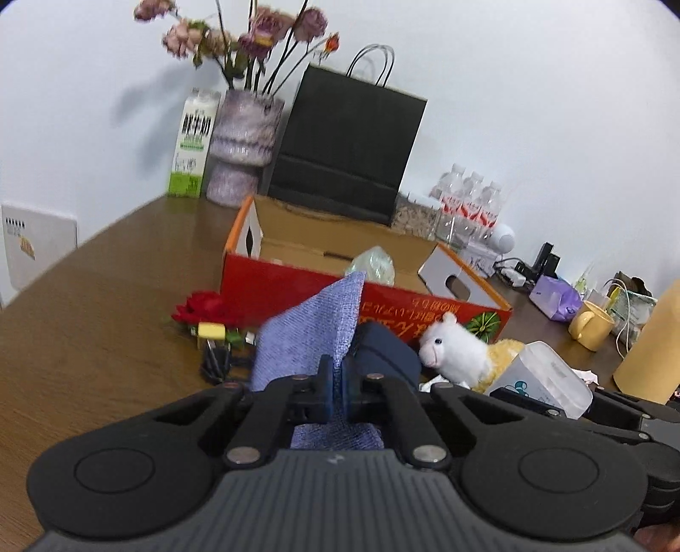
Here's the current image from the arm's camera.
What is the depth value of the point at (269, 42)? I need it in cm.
41.1 centimeters

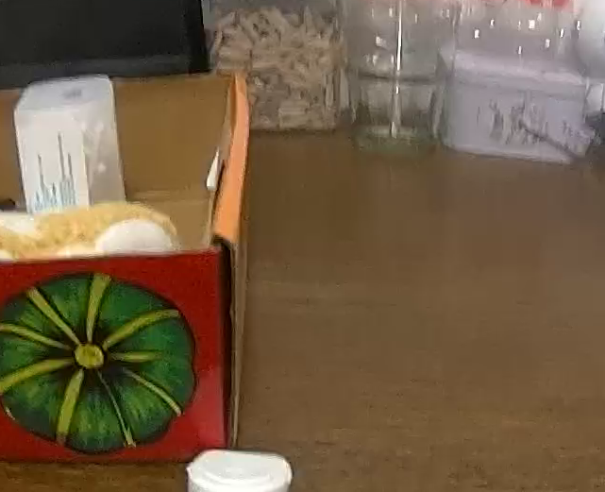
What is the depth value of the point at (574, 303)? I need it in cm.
30.1 centimeters

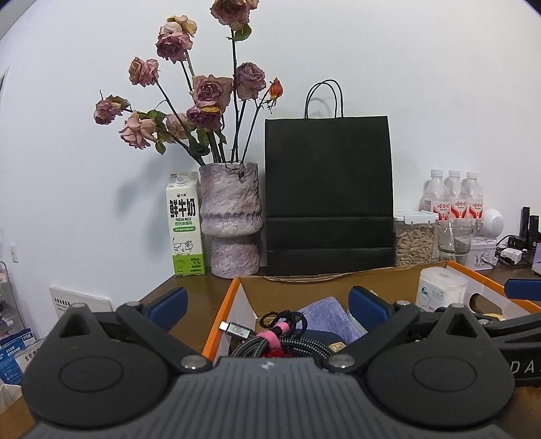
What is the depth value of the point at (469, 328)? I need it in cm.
6.6 centimeters

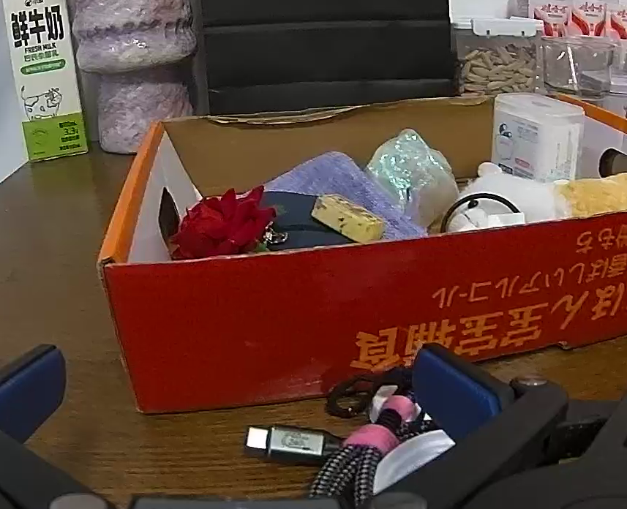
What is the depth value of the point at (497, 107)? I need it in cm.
34.4 centimeters

